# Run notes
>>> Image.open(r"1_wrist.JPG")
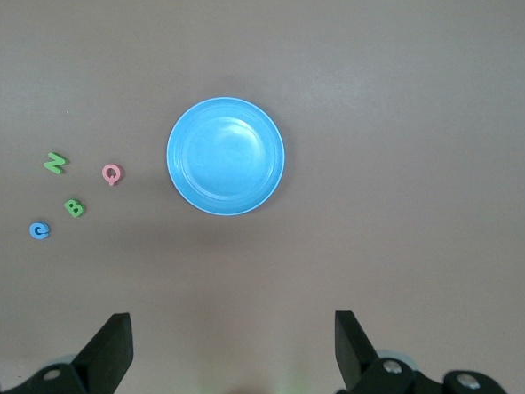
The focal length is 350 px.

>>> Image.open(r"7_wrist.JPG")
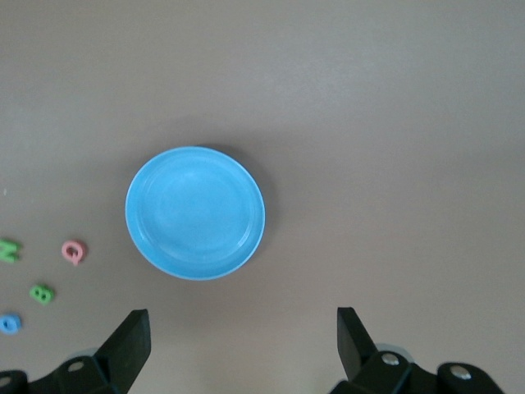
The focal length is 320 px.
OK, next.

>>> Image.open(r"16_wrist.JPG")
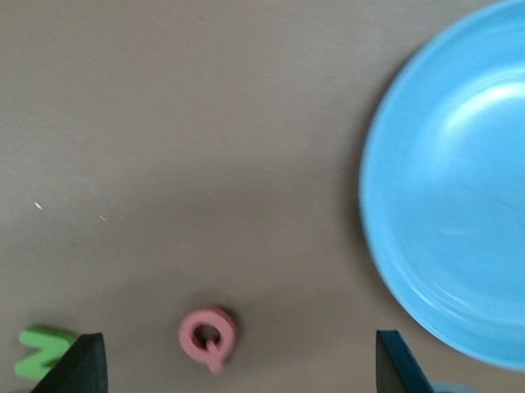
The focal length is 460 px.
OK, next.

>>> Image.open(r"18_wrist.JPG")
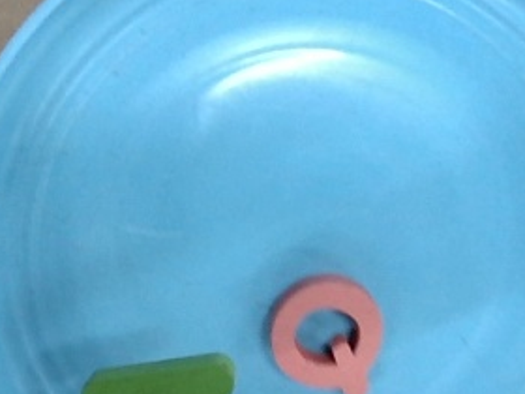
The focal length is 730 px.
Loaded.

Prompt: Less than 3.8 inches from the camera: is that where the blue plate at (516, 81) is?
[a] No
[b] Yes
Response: a

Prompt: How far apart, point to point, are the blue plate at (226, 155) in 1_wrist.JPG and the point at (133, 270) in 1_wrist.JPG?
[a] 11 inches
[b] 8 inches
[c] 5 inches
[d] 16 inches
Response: a

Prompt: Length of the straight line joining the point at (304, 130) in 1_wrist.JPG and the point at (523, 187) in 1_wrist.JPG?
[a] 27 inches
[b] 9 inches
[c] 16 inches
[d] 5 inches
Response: c

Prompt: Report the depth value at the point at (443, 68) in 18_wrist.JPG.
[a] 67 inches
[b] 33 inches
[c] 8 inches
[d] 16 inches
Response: c

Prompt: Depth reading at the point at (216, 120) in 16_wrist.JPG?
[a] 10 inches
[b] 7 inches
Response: a

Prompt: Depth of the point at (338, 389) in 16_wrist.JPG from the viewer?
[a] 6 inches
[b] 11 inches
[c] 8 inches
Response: b

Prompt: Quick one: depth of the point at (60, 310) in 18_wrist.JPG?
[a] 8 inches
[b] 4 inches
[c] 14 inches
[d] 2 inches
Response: a

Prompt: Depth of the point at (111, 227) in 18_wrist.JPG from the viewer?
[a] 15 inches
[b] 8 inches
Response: b

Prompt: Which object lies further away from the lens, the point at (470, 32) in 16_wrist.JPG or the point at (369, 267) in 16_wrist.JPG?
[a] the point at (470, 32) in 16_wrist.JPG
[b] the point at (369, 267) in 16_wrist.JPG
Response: b

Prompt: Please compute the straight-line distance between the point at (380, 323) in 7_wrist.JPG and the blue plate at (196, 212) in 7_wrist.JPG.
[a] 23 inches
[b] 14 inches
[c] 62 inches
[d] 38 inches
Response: b

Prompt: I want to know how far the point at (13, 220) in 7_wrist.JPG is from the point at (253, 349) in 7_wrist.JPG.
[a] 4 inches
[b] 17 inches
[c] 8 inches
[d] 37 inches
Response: b

